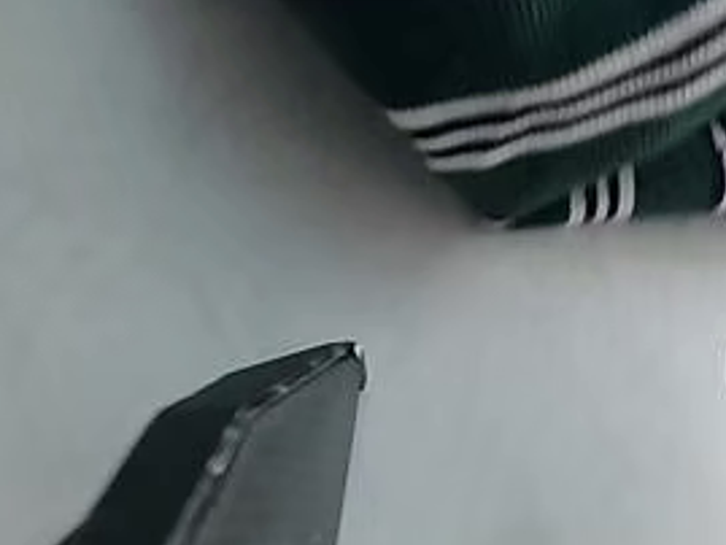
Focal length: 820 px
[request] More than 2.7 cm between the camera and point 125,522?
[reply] Yep
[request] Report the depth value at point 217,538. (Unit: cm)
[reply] 6.5 cm
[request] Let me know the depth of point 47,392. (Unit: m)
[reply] 0.111 m
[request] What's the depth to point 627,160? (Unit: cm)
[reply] 11.9 cm
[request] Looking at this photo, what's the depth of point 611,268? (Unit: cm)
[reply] 13.0 cm
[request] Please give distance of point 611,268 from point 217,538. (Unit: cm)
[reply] 8.6 cm
